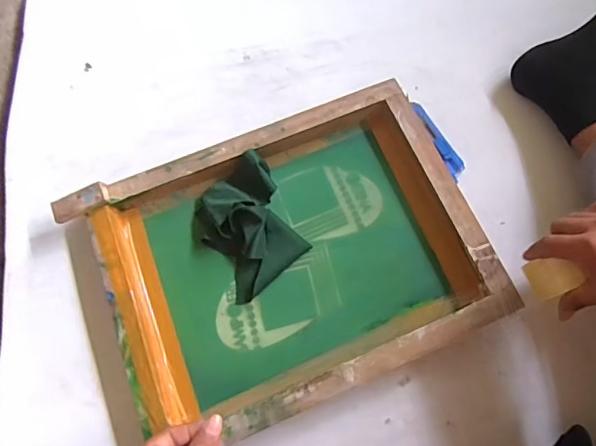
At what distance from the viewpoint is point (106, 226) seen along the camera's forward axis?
66.6 cm

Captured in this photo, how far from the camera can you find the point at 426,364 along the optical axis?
0.601 metres

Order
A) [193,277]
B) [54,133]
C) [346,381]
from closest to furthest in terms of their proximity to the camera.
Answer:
1. [346,381]
2. [193,277]
3. [54,133]

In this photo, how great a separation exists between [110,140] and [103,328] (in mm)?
266

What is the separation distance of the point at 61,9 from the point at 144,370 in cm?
60.6

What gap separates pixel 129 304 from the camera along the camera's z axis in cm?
63.7

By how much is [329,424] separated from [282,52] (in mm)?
529

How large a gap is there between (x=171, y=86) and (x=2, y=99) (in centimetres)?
27.1

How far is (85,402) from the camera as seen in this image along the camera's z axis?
66.1 cm

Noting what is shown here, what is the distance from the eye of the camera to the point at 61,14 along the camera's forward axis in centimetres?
82.4

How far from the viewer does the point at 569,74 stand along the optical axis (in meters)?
0.605

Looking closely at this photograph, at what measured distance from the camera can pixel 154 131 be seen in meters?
0.728

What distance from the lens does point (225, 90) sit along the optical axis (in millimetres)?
732

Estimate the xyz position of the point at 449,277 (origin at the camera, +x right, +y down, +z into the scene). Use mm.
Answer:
(200, 71, 617)

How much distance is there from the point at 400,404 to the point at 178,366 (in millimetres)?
278

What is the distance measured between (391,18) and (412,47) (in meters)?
0.076

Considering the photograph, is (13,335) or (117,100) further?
(117,100)

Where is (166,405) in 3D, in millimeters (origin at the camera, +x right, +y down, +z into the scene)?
(-147, 209, 606)

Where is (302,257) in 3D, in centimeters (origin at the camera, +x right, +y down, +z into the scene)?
(1.0, 4.4, 65.5)

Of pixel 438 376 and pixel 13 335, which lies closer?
pixel 438 376

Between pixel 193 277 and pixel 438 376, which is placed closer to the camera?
pixel 438 376

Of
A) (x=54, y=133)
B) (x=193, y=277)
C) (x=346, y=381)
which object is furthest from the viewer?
(x=54, y=133)

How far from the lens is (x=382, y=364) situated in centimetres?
57.1
